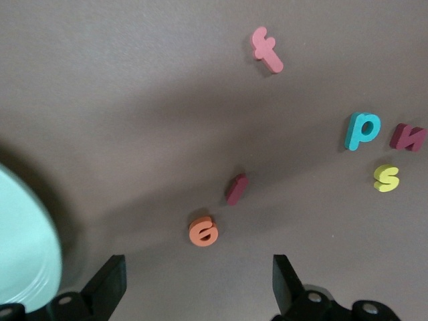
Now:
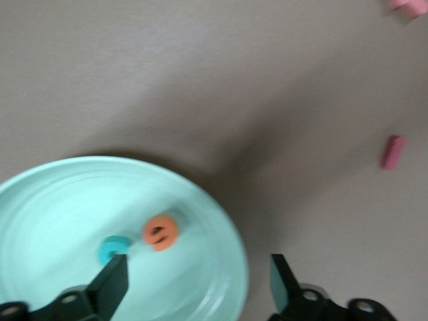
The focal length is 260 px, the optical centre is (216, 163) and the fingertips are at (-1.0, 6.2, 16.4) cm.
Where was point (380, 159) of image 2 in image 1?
[225, 194]
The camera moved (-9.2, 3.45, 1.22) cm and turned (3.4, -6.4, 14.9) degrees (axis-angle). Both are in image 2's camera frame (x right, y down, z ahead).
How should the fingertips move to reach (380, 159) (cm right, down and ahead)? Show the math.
Match in image 1: (225, 194)
Lens distortion: small
Corrected for the turn = (225, 194) rotated by (-3.4, 6.4, -14.9) degrees = (264, 203)
Shift in x = 264 - 380 = -116 px
Pixels from centre = 264 - 216 = 48 px
Depth = (focal length · move right - pixels from centre · move ahead) / shift = (260 · (-9.2) - 48 · 1.22) / (-116) = (-2392 - 58.56) / (-116) = -2450.56 / (-116) = 21.1 cm
Right of the camera ≈ 13.5 cm
Down from the camera ≈ -0.3 cm
Offset = (right, down, depth) - fingertips = (13.5, -0.3, 21.1) - (-1.0, 6.2, 16.4) = (14.5, -6.5, 4.7) cm
Between the fingers? no
